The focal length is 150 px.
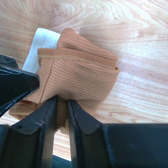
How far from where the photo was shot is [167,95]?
15.8 cm

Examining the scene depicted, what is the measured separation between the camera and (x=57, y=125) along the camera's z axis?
0.134m

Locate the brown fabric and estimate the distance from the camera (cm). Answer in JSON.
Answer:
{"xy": [79, 70], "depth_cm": 11.6}

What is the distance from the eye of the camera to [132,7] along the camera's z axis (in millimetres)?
145

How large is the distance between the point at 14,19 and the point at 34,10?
25 mm

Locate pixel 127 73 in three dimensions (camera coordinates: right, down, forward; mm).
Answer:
(43, -11, 157)

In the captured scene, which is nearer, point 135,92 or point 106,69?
point 106,69

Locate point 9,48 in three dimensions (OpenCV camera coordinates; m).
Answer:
(-0.086, -0.041, 0.163)

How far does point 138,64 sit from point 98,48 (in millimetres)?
52

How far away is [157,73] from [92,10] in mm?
87

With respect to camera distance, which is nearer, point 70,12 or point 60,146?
point 70,12

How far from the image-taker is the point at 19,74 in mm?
102

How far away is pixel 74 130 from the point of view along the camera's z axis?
78mm

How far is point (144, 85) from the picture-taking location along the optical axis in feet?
0.518

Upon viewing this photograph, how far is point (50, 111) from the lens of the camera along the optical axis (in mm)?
103

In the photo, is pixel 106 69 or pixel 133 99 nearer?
pixel 106 69

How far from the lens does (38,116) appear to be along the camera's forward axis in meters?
0.092

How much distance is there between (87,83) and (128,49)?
6.0cm
